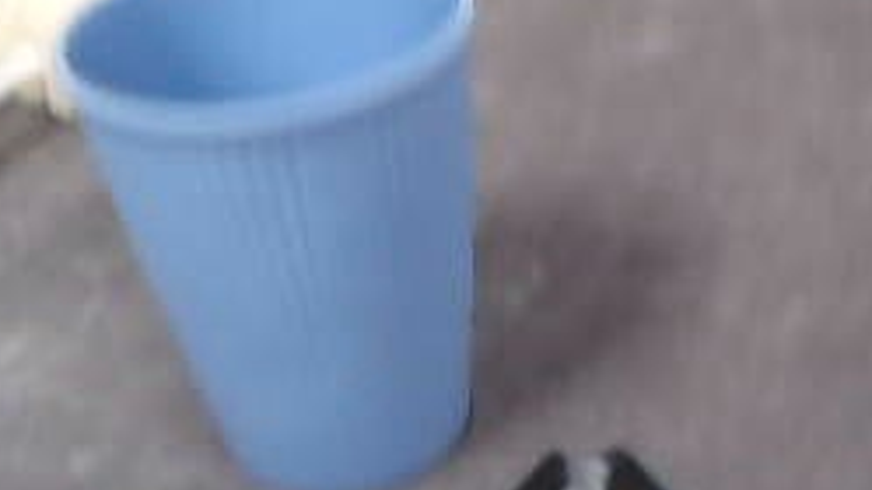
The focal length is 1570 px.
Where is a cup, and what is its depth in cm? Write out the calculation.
Pixel: (323, 278)
Endpoints: (119, 214), (469, 207)
Size in the image = sqrt((469 - 119)^2 + (214 - 207)^2) = 350 px
Physical size: about 6.9 cm
Distance from the camera = focal length * physical size / size in the image = 1570 * 6.9 / 350 = 31.0 cm
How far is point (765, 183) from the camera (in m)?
0.435
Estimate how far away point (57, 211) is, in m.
0.451
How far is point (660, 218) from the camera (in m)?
0.426
